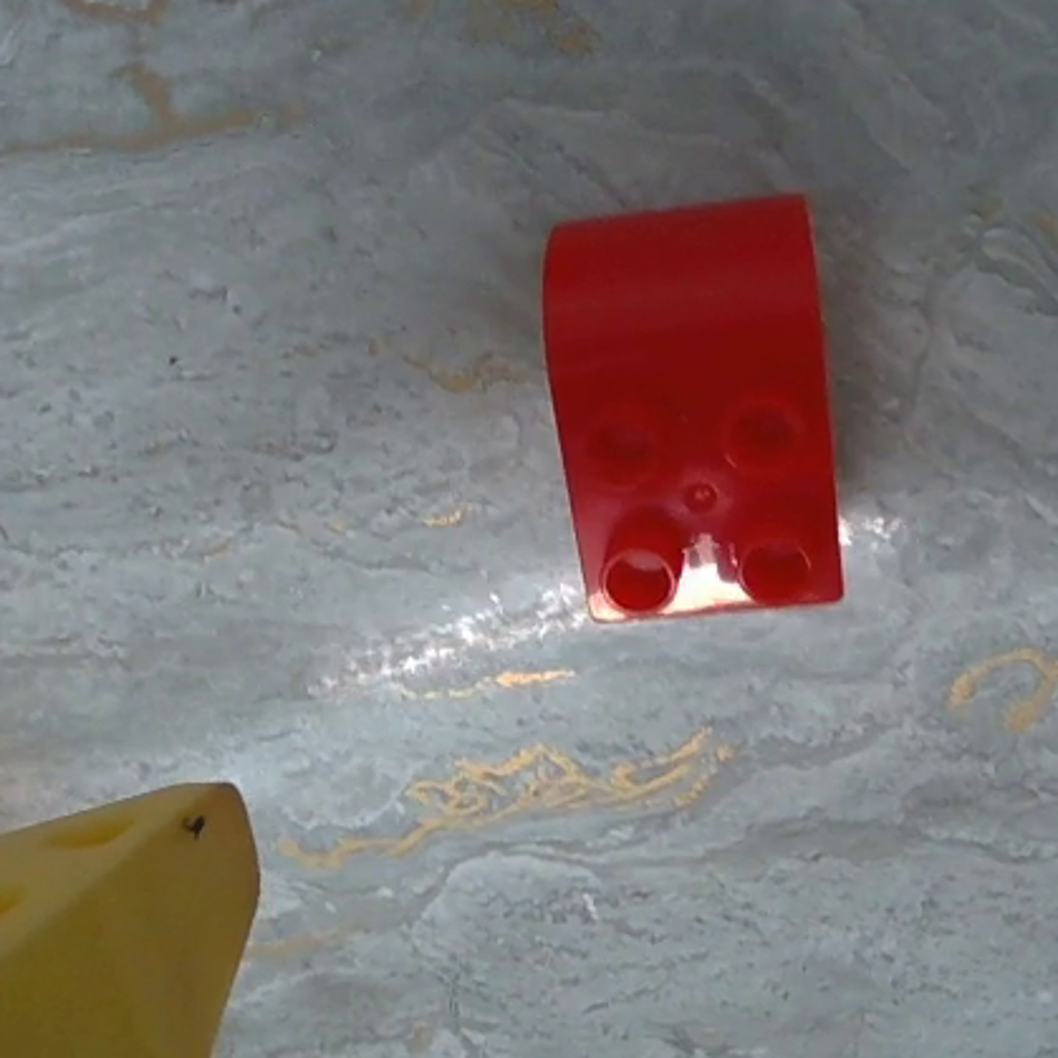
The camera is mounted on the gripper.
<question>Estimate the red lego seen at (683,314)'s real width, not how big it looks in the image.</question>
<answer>approx. 3.1 cm</answer>
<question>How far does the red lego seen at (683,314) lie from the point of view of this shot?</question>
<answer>approx. 11.2 cm</answer>
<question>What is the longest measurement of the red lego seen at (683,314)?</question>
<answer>approx. 4.8 cm</answer>
